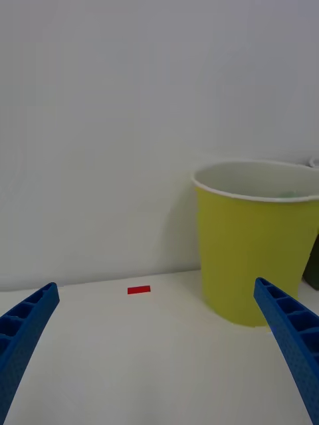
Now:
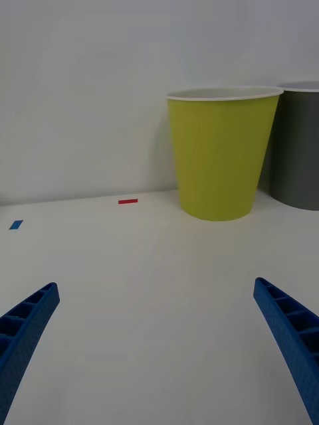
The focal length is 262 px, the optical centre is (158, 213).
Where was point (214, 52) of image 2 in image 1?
[244, 126]
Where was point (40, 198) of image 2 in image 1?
[30, 283]
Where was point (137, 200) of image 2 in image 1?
[149, 288]
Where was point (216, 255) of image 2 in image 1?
[269, 397]
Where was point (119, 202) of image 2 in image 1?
[128, 290]
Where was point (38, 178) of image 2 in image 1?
[30, 262]
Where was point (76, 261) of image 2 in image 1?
[81, 409]
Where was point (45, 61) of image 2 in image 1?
[46, 134]
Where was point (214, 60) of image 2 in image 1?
[243, 134]
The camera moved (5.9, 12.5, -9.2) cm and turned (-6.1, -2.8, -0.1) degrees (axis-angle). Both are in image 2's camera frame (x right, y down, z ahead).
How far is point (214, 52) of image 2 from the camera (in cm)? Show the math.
In image 1: (244, 126)
Lens distortion: small
Corrected for the turn = (244, 126) rotated by (6.1, 2.8, 0.1) degrees = (263, 92)
Shift in x = 263 - 214 = 49 px
Pixels from centre = 263 - 158 = 105 px
Depth = (focal length · move right - pixels from centre · move ahead) / shift = (262 · 5.9 - 105 · (-9.2)) / 49 = (1545.8 - (-966)) / 49 = 2511.8 / 49 = 51.3 cm
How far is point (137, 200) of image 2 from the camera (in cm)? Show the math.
In image 1: (149, 288)
Lens distortion: small
Corrected for the turn = (149, 288) rotated by (6.1, 2.8, 0.1) degrees = (162, 259)
Shift in y = 259 - 200 = 59 px
Pixels from centre = 259 - 213 = 46 px
Depth = (focal length · move down - pixels from centre · move ahead) / shift = (262 · 12.5 - 46 · (-9.2)) / 59 = (3275 - (-423.2)) / 59 = 3698.2 / 59 = 62.7 cm
